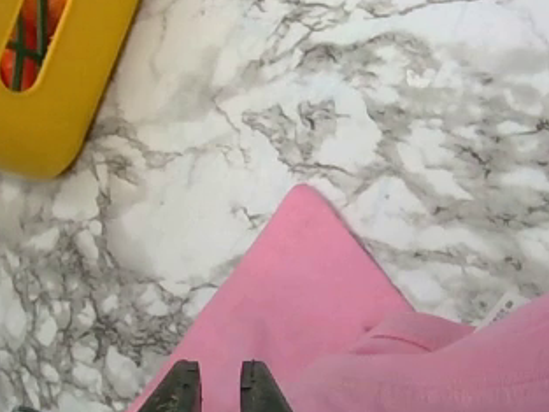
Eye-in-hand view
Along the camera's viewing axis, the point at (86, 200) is 0.491 m out.
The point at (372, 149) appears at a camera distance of 0.349 m.
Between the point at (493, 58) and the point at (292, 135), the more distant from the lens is the point at (292, 135).
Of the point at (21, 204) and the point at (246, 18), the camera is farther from the point at (21, 204).
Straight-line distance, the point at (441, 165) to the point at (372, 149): 0.040 m.
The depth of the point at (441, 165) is 0.322 m.
